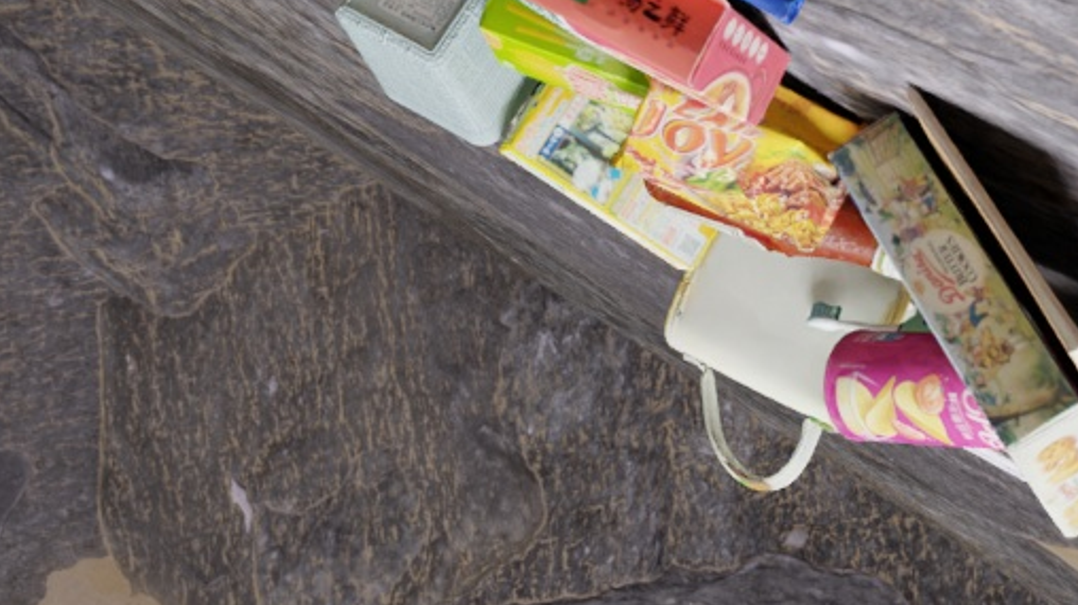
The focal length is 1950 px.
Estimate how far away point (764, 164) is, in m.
1.00
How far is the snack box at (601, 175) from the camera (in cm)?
119.9
